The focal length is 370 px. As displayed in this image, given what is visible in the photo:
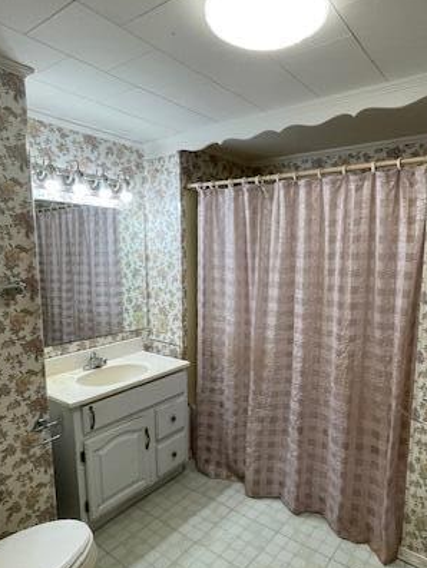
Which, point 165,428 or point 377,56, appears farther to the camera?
point 165,428

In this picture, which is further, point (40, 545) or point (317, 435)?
point (317, 435)

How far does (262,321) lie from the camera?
213 cm

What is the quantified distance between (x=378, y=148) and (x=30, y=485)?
104 inches

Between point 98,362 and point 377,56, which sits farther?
point 98,362

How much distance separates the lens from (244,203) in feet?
7.22

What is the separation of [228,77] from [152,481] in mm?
2176

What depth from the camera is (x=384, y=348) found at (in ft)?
5.55

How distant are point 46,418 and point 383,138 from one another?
2396mm

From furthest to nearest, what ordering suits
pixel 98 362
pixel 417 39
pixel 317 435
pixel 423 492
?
1. pixel 98 362
2. pixel 317 435
3. pixel 423 492
4. pixel 417 39

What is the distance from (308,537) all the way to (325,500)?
0.70ft

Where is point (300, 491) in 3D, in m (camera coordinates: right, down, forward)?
(0.51, 1.20, 2.00)

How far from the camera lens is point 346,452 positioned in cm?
179

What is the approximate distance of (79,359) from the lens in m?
2.35

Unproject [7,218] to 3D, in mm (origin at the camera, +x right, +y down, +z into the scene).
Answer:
(-787, -245, 1587)

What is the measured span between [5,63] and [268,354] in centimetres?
172

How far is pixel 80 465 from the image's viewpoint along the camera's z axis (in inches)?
73.5

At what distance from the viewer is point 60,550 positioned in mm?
1355

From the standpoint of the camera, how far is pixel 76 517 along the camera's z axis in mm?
1891

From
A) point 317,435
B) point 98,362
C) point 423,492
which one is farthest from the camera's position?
point 98,362

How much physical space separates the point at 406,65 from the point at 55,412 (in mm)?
2203

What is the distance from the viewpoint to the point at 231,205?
2254 millimetres

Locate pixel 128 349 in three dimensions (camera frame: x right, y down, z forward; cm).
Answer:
(-57, 47, 262)
